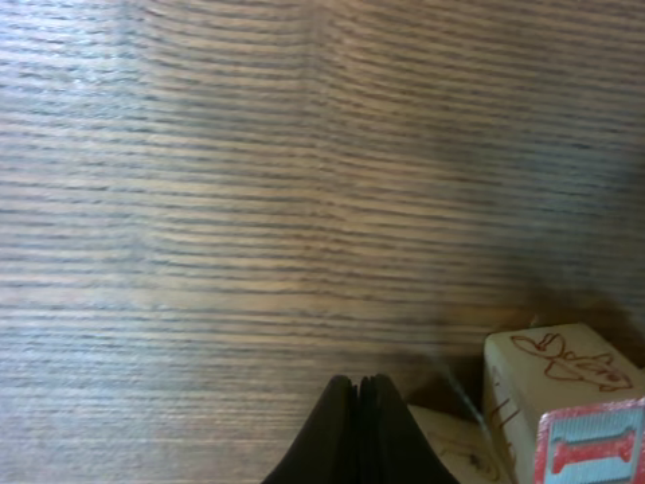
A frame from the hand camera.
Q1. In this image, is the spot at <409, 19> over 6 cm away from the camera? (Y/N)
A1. Y

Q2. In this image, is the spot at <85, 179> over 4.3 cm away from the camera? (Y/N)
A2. Y

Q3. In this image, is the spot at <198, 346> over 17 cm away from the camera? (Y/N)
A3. N

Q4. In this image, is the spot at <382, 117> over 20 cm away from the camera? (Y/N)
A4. N

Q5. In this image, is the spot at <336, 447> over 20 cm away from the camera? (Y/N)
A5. N

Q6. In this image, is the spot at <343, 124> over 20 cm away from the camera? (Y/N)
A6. N

